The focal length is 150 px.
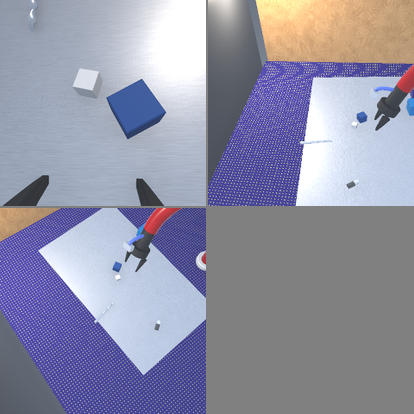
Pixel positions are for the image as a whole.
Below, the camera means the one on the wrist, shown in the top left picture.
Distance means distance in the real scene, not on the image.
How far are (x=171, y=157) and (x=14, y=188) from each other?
13.1 cm

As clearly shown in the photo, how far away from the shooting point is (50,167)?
12.6cm

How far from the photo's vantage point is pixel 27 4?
0.696 feet

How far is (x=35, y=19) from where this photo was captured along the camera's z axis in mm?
190

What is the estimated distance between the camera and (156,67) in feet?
0.465

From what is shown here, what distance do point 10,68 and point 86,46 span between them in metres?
0.092

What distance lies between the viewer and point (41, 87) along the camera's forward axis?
0.515 ft

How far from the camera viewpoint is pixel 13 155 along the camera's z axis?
5.35 inches

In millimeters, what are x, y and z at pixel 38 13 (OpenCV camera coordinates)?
(-86, -119, 201)

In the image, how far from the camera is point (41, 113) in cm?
14.6

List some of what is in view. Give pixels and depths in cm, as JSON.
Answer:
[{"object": "block", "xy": [87, 83], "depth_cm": 12.7}, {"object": "cube", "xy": [136, 108], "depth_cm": 10.0}]

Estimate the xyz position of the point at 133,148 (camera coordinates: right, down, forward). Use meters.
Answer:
(0.025, 0.037, 0.120)

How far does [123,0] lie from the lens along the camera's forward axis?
0.181 metres
